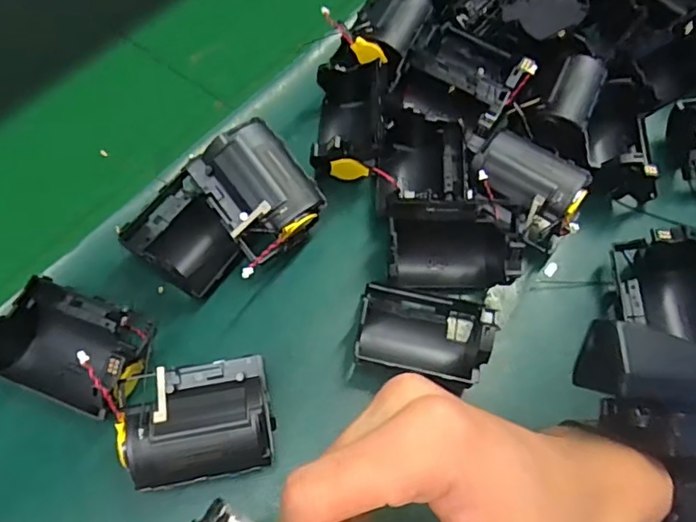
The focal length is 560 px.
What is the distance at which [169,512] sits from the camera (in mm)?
274

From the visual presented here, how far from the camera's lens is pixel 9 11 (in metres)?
0.501

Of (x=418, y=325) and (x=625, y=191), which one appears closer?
(x=418, y=325)

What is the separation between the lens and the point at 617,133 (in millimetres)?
388

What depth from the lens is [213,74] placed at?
418 millimetres

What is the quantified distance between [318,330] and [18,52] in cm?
41.7

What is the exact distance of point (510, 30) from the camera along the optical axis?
0.393m

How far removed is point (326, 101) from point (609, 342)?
0.819 ft

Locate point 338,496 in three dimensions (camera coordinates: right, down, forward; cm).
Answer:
(-0.3, 7.1, 16.8)

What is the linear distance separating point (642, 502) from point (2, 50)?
0.586 metres

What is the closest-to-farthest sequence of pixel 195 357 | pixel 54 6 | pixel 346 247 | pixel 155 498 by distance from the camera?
pixel 155 498
pixel 195 357
pixel 346 247
pixel 54 6

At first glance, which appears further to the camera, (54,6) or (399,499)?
(54,6)

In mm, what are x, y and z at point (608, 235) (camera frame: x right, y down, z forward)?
(167, -16, 359)

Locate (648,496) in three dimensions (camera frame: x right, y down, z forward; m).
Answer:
(0.111, 0.087, 0.207)

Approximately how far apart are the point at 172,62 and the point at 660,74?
360 millimetres

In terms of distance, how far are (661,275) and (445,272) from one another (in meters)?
0.128

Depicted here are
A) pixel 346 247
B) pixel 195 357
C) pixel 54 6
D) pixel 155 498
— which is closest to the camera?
pixel 155 498

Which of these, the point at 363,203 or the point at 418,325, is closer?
the point at 418,325

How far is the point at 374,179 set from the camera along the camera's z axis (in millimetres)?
357

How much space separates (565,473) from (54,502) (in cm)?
23.7

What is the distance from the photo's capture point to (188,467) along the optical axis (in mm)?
251

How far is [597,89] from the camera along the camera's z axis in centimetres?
36.1

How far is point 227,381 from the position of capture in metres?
0.270
